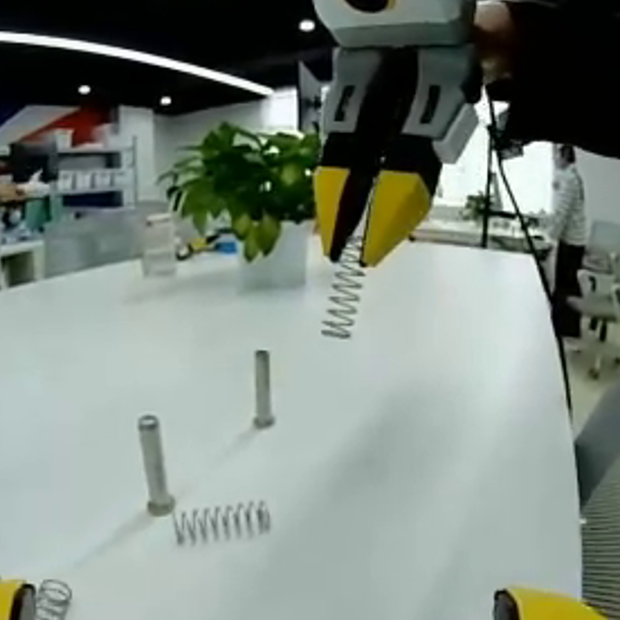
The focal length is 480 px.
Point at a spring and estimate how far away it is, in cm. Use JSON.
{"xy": [223, 522], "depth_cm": 25.3}
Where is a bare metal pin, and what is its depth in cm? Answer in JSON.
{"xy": [263, 356], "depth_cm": 35.0}
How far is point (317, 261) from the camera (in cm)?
124.8
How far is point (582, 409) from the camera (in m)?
2.095
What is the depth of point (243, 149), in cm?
81.5
